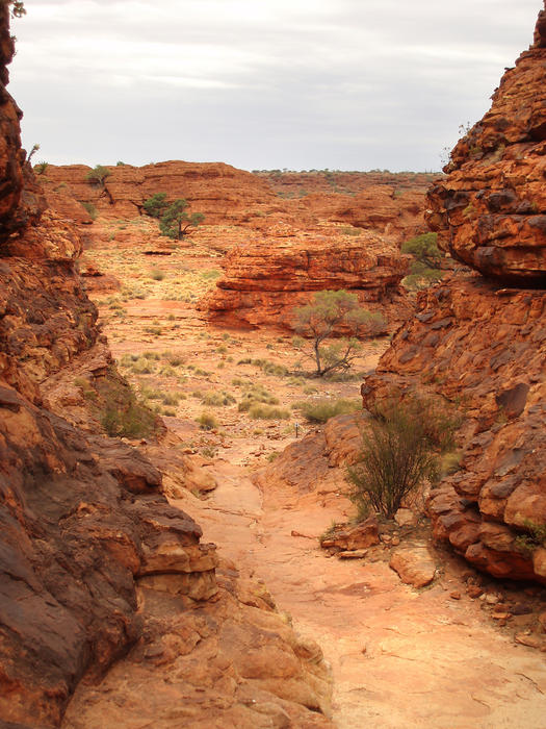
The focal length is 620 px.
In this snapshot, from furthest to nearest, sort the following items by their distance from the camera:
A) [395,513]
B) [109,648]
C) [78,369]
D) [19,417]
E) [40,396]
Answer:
[78,369]
[395,513]
[40,396]
[19,417]
[109,648]

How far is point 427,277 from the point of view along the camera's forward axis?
37.6m

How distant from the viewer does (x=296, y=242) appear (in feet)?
108

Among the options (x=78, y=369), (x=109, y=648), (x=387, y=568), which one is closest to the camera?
(x=109, y=648)

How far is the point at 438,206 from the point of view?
40.4 feet

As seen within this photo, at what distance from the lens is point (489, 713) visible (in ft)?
14.3

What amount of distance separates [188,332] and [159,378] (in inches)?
301

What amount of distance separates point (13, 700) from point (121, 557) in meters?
1.51

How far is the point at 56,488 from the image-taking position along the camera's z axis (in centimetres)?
427

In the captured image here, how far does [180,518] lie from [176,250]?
4366 centimetres

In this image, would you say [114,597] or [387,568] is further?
[387,568]

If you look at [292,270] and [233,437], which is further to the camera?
[292,270]

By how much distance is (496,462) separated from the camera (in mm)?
6953

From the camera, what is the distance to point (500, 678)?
4859 millimetres

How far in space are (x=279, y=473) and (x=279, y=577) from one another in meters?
4.89

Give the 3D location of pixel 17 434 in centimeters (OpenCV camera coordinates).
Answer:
(-171, 47, 416)

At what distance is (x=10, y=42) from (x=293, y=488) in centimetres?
858

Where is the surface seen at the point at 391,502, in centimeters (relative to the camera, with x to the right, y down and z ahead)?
(173, 202, 909)

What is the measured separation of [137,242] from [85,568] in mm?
46782

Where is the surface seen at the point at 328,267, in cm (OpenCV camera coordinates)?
(283, -500, 3197)

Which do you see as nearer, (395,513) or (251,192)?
(395,513)

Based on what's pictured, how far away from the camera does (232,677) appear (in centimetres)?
367

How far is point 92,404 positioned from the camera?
36.6 ft
